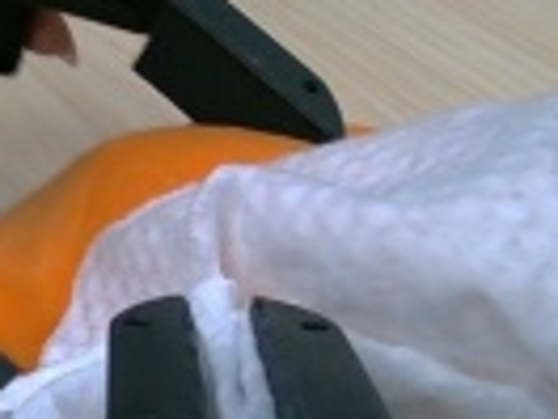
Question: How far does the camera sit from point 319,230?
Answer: Maybe 10.4 centimetres.

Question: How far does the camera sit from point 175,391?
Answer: Maybe 8.2 centimetres.

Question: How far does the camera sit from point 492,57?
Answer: Maybe 31.6 centimetres.

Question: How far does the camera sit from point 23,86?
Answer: Maybe 31.8 centimetres.

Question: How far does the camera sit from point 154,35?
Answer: Maybe 17.3 centimetres.

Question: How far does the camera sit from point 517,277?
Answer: Maybe 9.5 centimetres.

